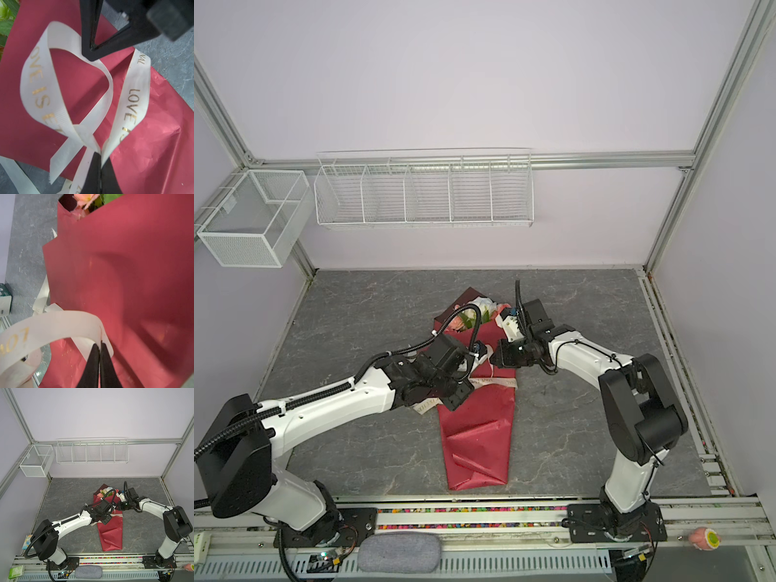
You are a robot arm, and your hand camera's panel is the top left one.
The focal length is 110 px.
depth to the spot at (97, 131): 0.163 meters.
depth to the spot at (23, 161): 0.177 meters.
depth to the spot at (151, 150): 0.147 meters.
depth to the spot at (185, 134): 0.141 meters.
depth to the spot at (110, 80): 0.164 meters.
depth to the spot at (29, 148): 0.172 meters.
